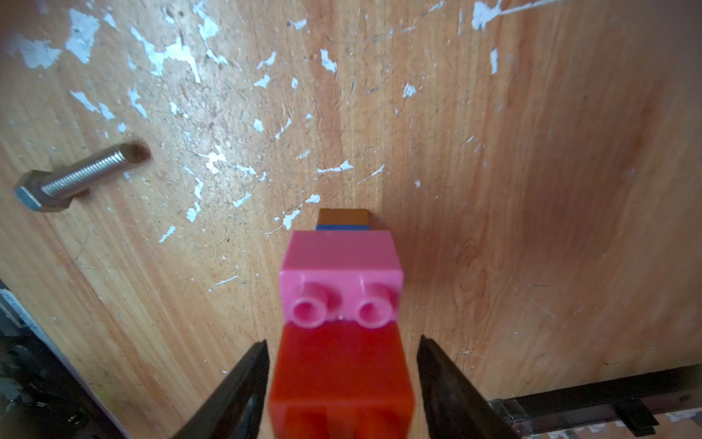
### Tell me: which way should the gripper move sideways to line up with the grey metal bolt, left or right?
Left.

### When the grey metal bolt is moved to the pink brick located at (342,275), is the motion up or down in the image?
Down.

### In the photo, is the grey metal bolt further right or further left than the pink brick located at (342,275)?
Left.

### Moving the grey metal bolt so it sits at the pink brick located at (342,275): farther from the camera, or closer to the camera?
Closer.

